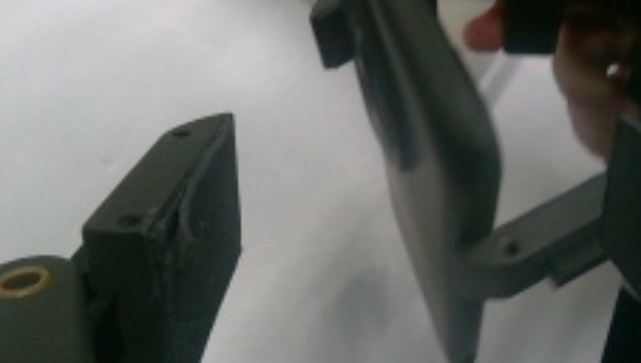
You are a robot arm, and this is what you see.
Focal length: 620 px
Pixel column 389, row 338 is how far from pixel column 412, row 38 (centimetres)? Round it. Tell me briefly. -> Best guess: 17 centimetres.
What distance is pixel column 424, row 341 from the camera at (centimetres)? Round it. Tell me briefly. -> Depth: 28 centimetres.
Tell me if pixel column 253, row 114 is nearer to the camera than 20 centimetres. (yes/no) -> No
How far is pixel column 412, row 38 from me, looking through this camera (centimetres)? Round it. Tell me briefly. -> Depth: 14 centimetres.
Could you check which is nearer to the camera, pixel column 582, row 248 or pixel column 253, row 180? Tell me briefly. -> Pixel column 582, row 248 is nearer the lens.
